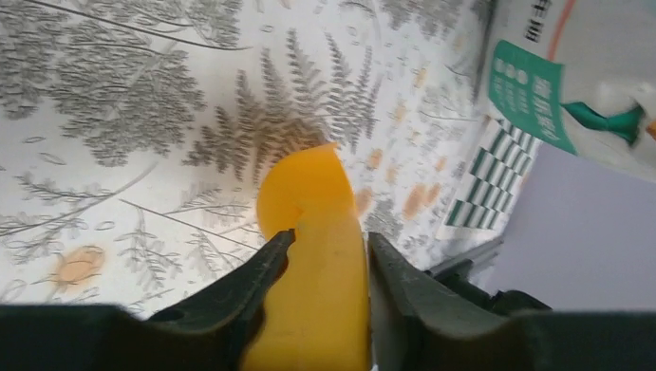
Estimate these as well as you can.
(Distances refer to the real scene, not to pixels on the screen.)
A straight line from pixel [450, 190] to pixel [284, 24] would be 34.9 centimetres long.
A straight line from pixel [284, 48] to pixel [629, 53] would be 22.2 centimetres long.
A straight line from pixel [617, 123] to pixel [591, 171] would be 57.4 centimetres long.
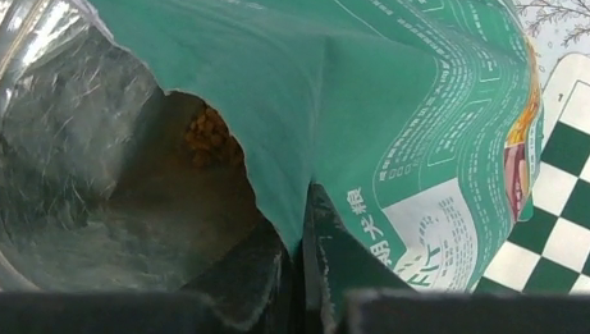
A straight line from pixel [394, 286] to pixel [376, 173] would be 7.8 centimetres long.
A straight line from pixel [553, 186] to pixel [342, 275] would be 44.1 centimetres long.
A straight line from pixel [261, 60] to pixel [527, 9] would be 40.1 centimetres long.
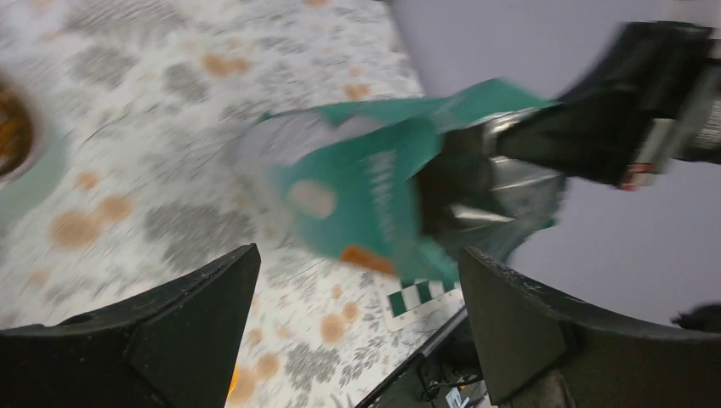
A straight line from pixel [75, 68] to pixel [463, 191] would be 44.9 centimetres long.
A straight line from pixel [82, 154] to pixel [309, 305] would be 32.0 centimetres long.
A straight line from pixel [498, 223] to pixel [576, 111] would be 9.9 centimetres long.
